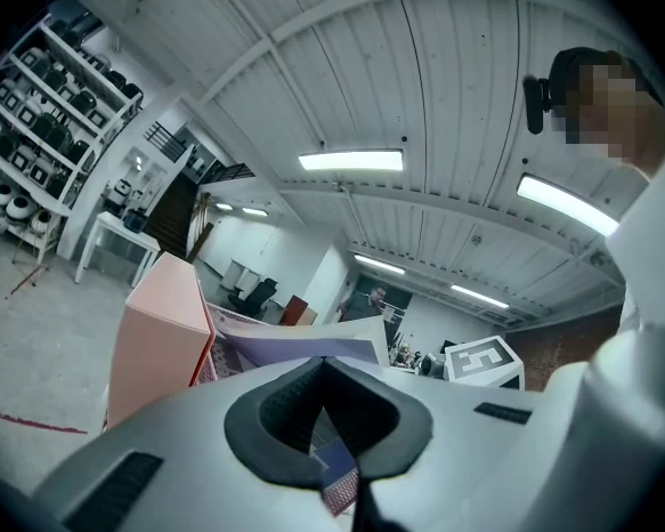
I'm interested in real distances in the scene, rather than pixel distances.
### Could you work out the distance between the point at (390,183) and the point at (232,298)?
10.1 feet

### At what distance from the camera does the point at (309,233) appear?
13.3 feet

### Say how far the point at (240,137) is from the point at (309,233).
8.0 feet

### Of the point at (232,298) and the point at (390,183), which sits deeper in the scene?
the point at (232,298)

### depth of the point at (315,182)
9.2 feet

### Distance from camera to the point at (324,219): does it exceed 27 feet?
no

### How far does the camera sit from the point at (240,137)?
7.3 feet

### How far away from the viewer does the point at (432,219) sit?
7.7 feet

